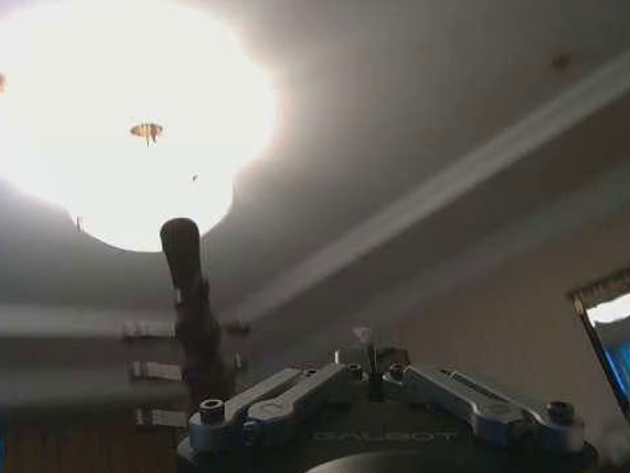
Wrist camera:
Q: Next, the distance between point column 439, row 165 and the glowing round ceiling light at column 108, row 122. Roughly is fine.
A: 1.8 m
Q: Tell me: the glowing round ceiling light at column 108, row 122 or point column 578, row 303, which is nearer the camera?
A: the glowing round ceiling light at column 108, row 122
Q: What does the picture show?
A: A robot gripper points up toward a bright ceiling light in a room, with a dark upright post with a rounded top nearby and part of a framed reflective or glass surface at the right.
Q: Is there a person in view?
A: No, there is no person in view.
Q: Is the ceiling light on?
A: Yes, it's on.
